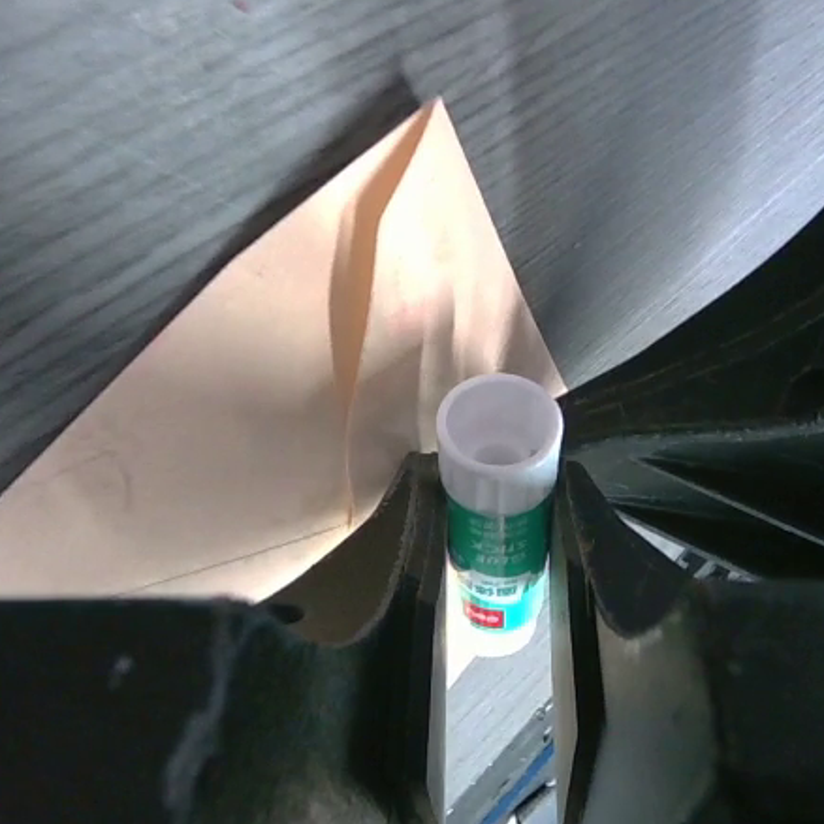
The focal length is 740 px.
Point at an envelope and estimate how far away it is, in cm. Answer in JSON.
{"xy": [260, 426], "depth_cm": 11.2}
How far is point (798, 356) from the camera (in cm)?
11.5
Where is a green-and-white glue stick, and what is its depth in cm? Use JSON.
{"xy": [499, 420], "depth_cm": 11.3}
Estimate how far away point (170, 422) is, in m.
0.10
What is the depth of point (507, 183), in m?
0.13
